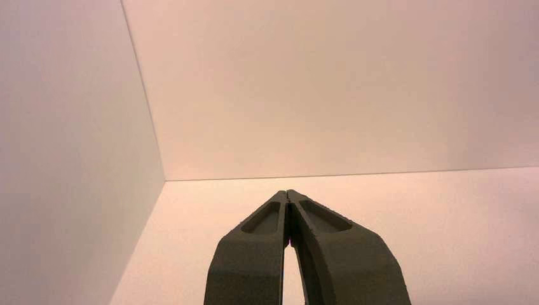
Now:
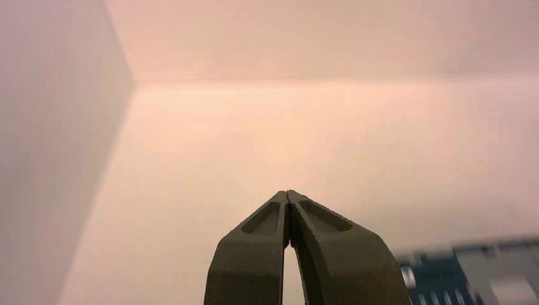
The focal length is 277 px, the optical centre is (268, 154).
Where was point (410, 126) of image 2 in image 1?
[414, 214]
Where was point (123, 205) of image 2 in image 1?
[145, 290]
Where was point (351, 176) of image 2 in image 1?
hidden
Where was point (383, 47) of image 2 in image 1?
[380, 147]
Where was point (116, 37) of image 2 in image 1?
[157, 142]
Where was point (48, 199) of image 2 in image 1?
[84, 278]
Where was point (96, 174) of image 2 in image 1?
[124, 258]
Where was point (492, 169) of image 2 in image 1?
[502, 256]
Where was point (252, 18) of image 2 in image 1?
[267, 126]
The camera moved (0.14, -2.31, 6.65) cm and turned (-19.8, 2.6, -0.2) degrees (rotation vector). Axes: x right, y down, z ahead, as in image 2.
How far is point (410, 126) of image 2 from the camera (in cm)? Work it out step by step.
Same point in image 1: (414, 214)
Lens distortion: small
Corrected for the turn = (414, 214) rotated by (19.8, -2.6, 0.2) degrees = (396, 117)
Disparity in x = 396 - 410 = -14 px
Pixels from centre = 396 - 268 = 128 px
Depth = (focal length × move right - pixels from centre × move ahead) / disparity = (277 × 0.14 - 128 × 6.65) / (-14) = (38.78 - 851.2) / (-14) = -812.42 / (-14) = 58.0 cm
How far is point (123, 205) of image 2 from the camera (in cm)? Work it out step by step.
Same point in image 1: (145, 290)
Lens distortion: small
Corrected for the turn = (145, 290) rotated by (19.8, -2.6, 0.2) degrees = (142, 186)
Disparity in x = 142 - 123 = 19 px
Pixels from centre = 142 - 268 = -126 px
Depth = (focal length × move right - pixels from centre × move ahead) / disparity = (277 × 0.14 - (-126) × 6.65) / 19 = (38.78 - (-837.9)) / 19 = 876.68 / 19 = 46.1 cm
